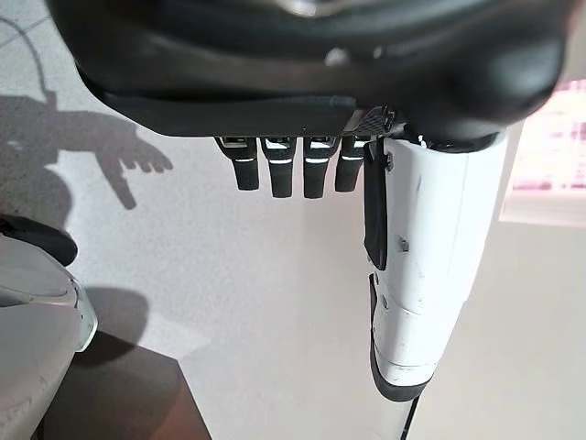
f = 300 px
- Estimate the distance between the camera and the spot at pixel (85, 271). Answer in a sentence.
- The camera is 0.53 meters from the spot at pixel (85, 271).
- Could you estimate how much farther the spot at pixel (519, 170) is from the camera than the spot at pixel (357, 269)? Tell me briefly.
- 1.16 meters.
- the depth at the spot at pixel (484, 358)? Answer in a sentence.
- The depth is 1.56 meters.
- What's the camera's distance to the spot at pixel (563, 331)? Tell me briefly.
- Roughly 1.53 meters from the viewpoint.
